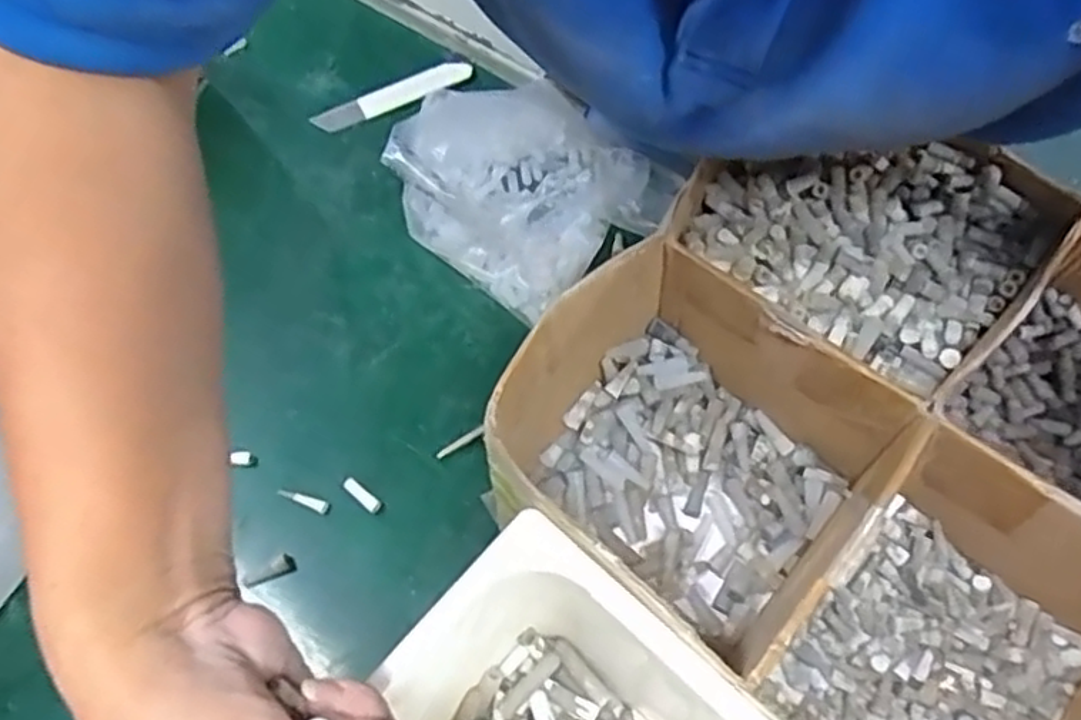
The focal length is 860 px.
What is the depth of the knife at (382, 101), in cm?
57.1
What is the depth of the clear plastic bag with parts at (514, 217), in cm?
51.4
